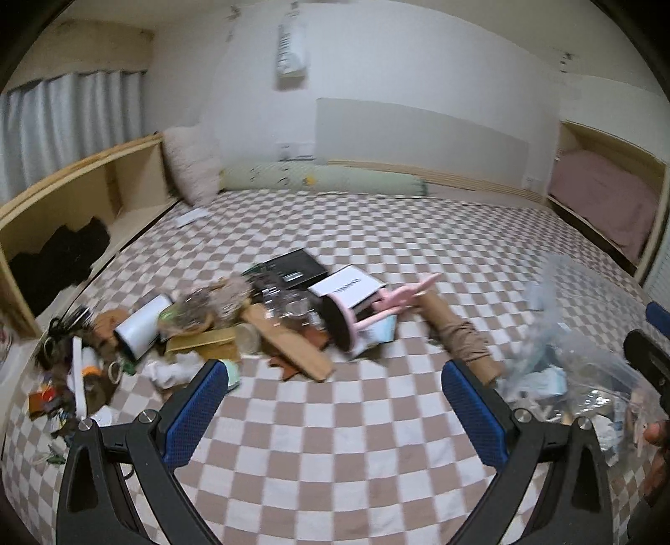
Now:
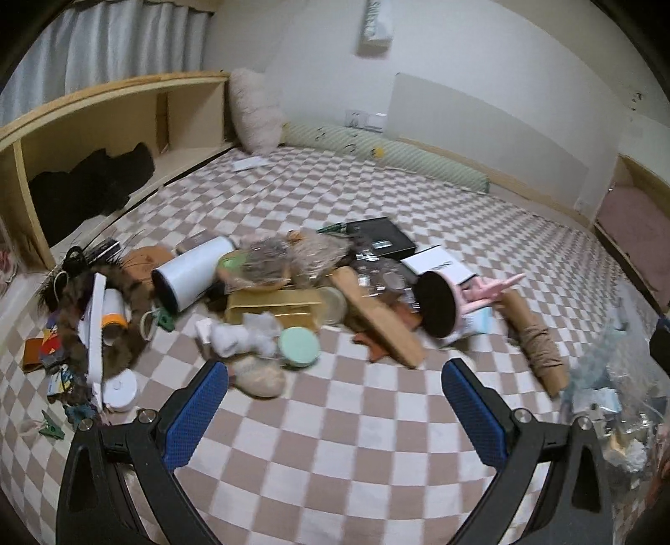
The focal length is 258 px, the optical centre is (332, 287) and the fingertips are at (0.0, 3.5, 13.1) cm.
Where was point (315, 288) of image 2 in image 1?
[232, 326]
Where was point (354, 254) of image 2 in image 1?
[262, 291]
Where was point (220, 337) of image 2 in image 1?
[161, 374]
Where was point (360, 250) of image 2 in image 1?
[266, 287]
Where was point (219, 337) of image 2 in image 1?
[160, 375]
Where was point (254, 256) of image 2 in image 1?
[183, 308]
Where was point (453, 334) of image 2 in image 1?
[358, 347]
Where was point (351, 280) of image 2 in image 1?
[260, 314]
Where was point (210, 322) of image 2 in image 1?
[154, 364]
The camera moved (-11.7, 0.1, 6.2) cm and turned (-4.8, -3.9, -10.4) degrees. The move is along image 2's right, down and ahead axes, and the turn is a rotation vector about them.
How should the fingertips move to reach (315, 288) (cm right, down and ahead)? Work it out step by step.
Match in image 1: (232, 326)
Lens distortion: too large to triangulate
Depth by eye ~ 33.4 cm
Right of the camera = (x - centre x) * depth / focal length = (315 - 332) * 33.4 / 258 = -2.2 cm
Down from the camera = (y - centre y) * depth / focal length = (288 - 287) * 33.4 / 258 = 0.1 cm
Offset = (right, down, depth) - fingertips = (-2.2, 0.1, 33.4) - (0.0, 3.5, 13.1) = (-2.2, -3.4, 20.3) cm
Between the fingers? no
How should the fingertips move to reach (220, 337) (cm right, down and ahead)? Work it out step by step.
Match in image 1: (161, 374)
Lens distortion: too large to triangulate
Depth by eye ~ 24.2 cm
Right of the camera ~ -11.5 cm
Down from the camera ~ 5.1 cm
Offset = (right, down, depth) - fingertips = (-11.5, 5.1, 24.2) - (0.0, 3.5, 13.1) = (-11.5, 1.6, 11.1) cm
Between the fingers? no
